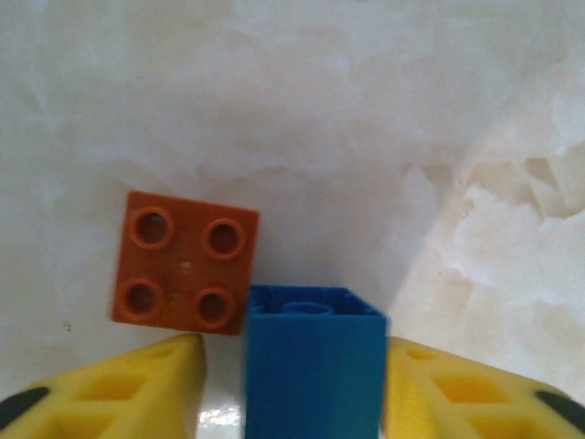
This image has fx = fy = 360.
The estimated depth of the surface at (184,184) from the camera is 10.3 cm.
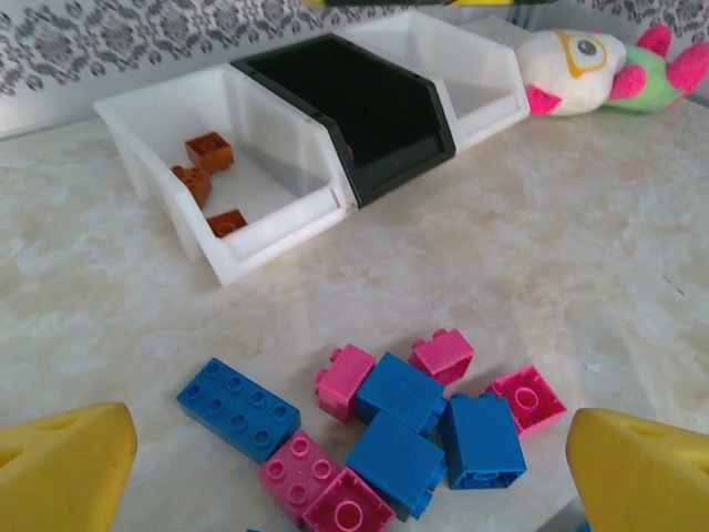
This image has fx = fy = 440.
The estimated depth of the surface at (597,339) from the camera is 30.0 cm.
